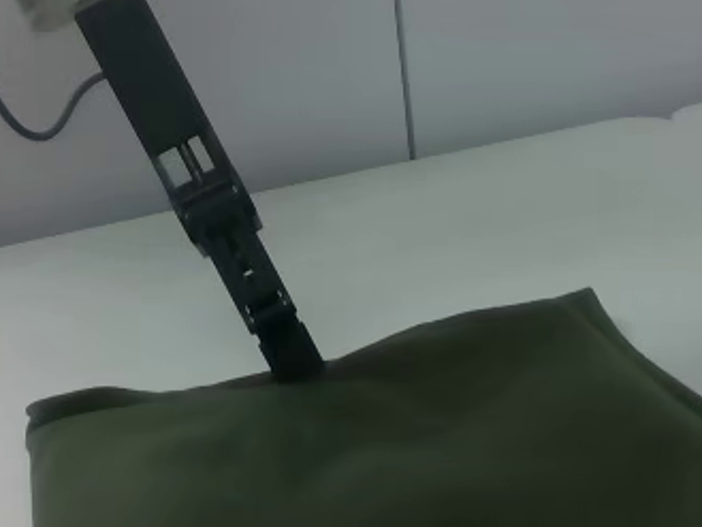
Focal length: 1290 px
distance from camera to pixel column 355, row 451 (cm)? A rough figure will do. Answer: 45 centimeters
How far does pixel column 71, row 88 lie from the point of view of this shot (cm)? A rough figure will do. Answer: 76 centimeters
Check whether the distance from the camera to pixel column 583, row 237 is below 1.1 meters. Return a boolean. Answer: True
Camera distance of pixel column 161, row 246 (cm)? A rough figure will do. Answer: 71 centimeters
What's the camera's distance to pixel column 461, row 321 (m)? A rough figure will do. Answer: 0.54 meters
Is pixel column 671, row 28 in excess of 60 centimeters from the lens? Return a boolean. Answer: True
